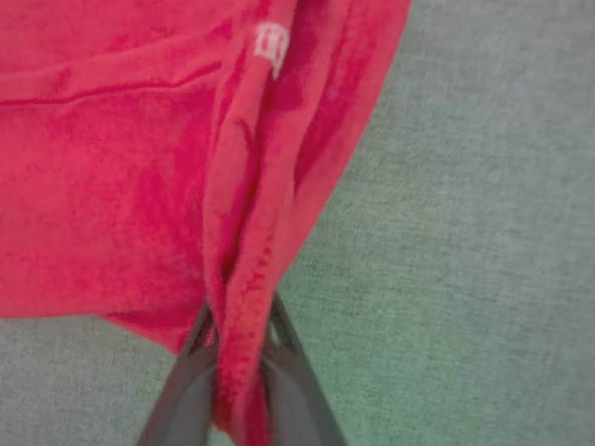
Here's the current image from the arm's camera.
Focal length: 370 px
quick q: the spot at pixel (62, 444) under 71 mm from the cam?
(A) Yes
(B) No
B
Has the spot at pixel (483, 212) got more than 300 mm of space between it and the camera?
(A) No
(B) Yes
A
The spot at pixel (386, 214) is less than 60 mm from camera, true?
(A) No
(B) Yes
A
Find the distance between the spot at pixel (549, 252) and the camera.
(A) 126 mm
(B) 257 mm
A
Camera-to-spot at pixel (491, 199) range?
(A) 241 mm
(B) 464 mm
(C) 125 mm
C
